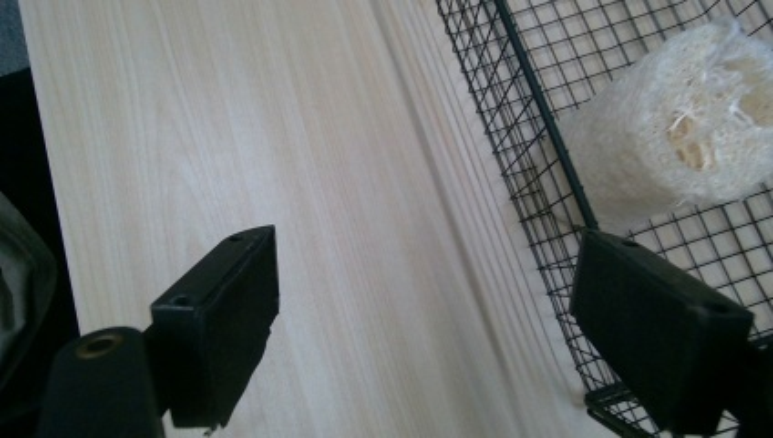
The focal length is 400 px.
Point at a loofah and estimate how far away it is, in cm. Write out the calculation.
Pixel: (669, 135)
Edges: (651, 54), (709, 204)
Size in pixels = √((709 - 651)² + (204 - 54)²) = 161 px
Actual size ≈ 5.7 cm
Depth = focal length × actual size / size in pixels = 400 × 5.7 / 161 = 14.2 cm
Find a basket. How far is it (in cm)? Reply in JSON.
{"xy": [544, 50], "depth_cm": 23.2}
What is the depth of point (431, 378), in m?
0.202
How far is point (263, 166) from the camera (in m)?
0.224
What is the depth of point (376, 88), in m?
0.230
